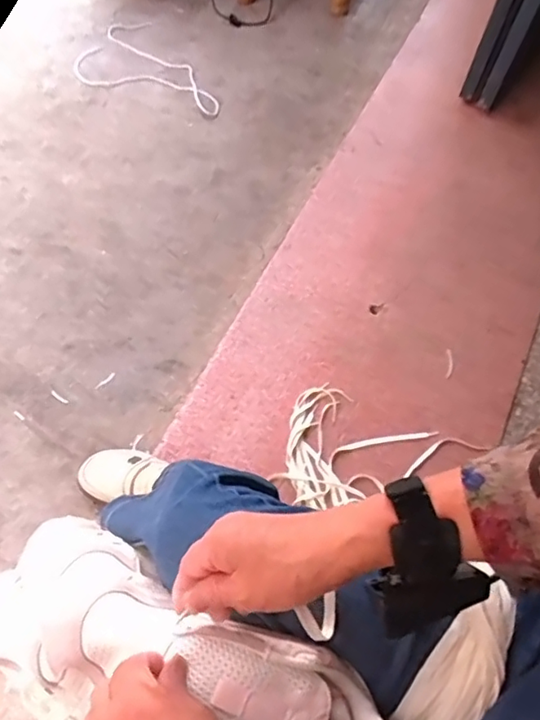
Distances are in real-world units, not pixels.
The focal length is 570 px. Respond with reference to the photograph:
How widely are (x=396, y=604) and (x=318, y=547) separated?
2.46 inches

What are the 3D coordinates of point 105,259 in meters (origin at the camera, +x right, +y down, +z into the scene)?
(-0.320, -0.196, 1.104)

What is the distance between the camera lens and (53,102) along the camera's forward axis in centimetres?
136.6

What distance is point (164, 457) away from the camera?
0.901m

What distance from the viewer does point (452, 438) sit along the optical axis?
95.5cm

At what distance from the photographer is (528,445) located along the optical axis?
1.025 feet

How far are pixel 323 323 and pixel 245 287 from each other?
0.169m

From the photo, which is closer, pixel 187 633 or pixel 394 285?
pixel 187 633

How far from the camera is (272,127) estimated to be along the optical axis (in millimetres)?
1321

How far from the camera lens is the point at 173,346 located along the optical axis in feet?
3.391

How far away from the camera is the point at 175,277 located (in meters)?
1.081

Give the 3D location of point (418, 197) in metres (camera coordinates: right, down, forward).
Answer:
(0.308, -0.337, 1.180)

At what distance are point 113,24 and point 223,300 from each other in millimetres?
926

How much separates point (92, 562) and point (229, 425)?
0.500 meters

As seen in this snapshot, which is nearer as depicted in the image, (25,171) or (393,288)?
(393,288)

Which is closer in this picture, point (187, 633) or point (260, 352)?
point (187, 633)

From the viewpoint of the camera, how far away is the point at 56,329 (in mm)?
1041

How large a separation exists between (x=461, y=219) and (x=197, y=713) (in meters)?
1.065

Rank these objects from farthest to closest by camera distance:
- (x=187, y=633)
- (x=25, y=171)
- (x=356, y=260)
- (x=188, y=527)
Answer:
(x=25, y=171) → (x=356, y=260) → (x=188, y=527) → (x=187, y=633)

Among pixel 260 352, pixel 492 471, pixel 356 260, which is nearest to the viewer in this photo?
pixel 492 471

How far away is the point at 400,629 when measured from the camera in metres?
0.333

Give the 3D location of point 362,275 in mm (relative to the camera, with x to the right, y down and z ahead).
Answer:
(178, -162, 1089)

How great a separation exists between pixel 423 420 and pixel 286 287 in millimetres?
349
